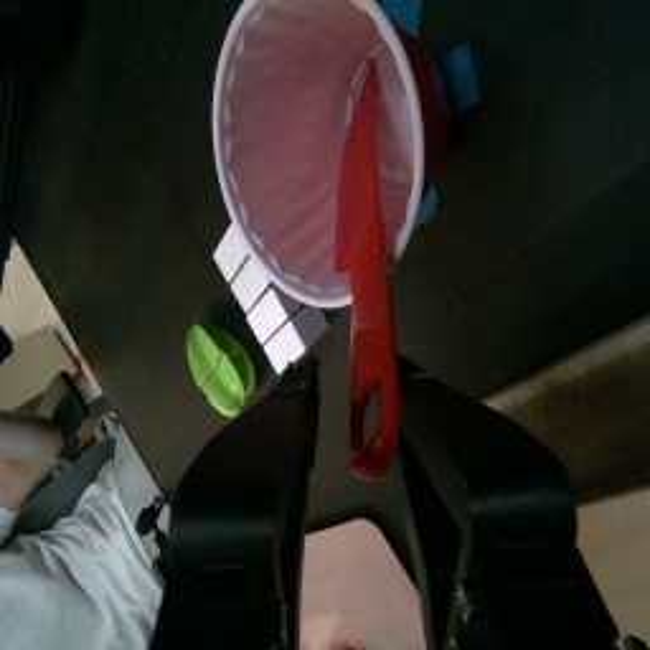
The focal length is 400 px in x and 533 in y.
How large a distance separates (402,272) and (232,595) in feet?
0.65

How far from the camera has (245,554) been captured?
7.1 centimetres

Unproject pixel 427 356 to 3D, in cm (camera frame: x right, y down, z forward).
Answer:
(6.4, 1.6, 25.2)

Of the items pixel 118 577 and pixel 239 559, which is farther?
pixel 118 577

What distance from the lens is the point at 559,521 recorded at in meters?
0.07

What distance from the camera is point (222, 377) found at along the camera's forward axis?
342 mm

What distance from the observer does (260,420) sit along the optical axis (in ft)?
0.32

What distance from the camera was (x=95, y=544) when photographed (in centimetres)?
77.3

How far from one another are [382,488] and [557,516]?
253 millimetres

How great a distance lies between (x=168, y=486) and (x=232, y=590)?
47.8 cm

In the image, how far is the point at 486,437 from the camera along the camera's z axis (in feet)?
0.28

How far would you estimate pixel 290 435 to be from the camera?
93 mm

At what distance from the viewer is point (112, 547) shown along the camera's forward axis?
772 millimetres

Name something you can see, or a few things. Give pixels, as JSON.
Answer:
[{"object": "red cup", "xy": [311, 125]}, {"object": "knife", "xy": [366, 257]}]

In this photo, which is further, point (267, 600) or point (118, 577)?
point (118, 577)

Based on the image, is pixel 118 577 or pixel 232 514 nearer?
pixel 232 514

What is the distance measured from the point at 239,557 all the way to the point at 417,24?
0.21 m

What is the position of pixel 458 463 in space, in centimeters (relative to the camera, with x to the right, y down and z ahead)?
(2.6, 2.1, 7.9)
